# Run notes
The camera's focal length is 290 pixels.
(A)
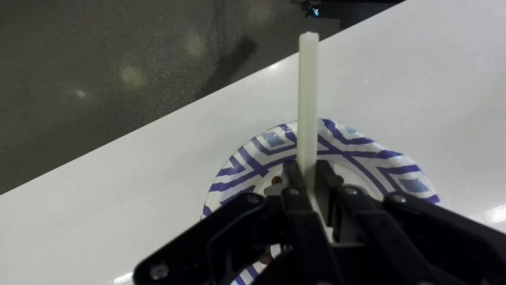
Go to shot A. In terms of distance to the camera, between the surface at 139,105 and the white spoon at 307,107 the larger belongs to the surface at 139,105.
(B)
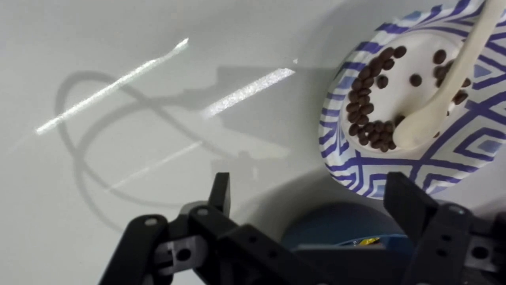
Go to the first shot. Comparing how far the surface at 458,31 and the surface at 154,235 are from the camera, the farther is the surface at 154,235.
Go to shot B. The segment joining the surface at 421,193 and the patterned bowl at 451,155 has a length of 5.1 in.
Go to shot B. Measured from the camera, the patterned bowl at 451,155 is 9.0 in away.
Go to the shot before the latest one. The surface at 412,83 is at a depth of 7.9 in.
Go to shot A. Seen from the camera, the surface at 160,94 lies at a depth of 47.1 in.
